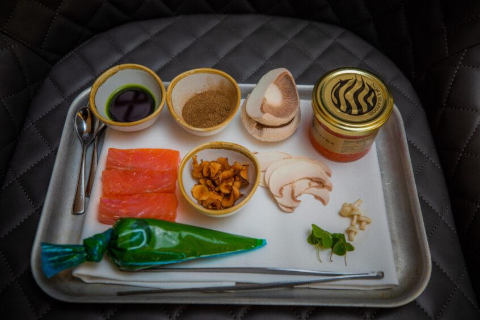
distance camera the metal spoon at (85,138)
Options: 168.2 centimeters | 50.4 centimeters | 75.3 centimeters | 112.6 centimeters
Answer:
50.4 centimeters
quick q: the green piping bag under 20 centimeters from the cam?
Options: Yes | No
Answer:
No
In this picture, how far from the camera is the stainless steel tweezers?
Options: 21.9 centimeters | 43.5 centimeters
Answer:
43.5 centimeters
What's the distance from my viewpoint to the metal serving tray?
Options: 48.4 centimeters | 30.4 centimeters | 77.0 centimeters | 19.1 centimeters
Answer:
48.4 centimeters
